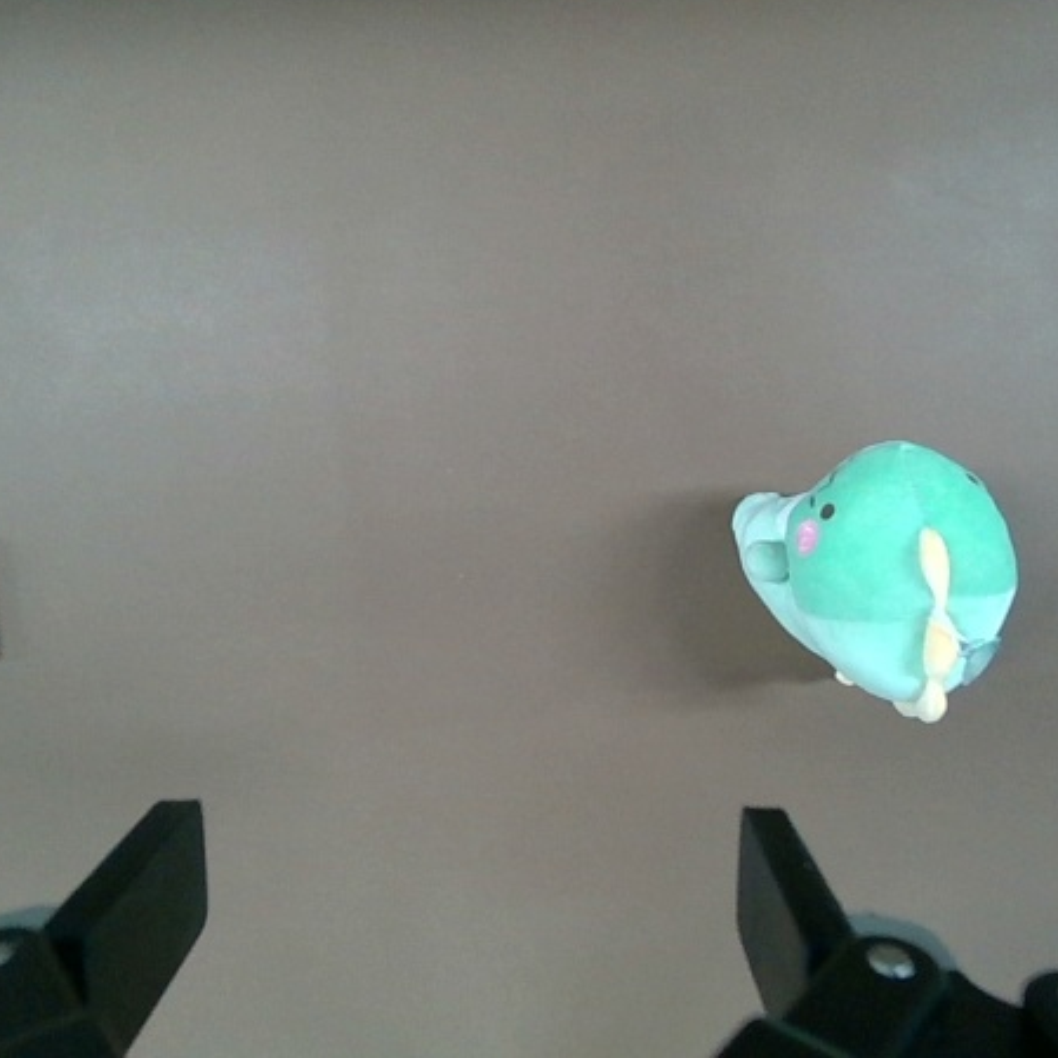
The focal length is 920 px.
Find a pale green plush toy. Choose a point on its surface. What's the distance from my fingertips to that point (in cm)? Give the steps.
Where the fingertips would meet: at (480, 828), depth ≈ 16.4 cm
Pale green plush toy: at (889, 564), depth ≈ 40.8 cm
Ahead = object depth - fingertip depth = 40.8 - 16.4 = 24.4 cm
Right of the fingertips ≈ 16.7 cm
Down from the fingertips ≈ -2.9 cm
Straight-line distance = √(ahead² + right² + down²) = √(24.4² + 16.7² + (-2.9)²) = 29.7 cm
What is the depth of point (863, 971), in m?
0.10
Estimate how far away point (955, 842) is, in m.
0.61
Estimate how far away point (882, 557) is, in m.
0.41
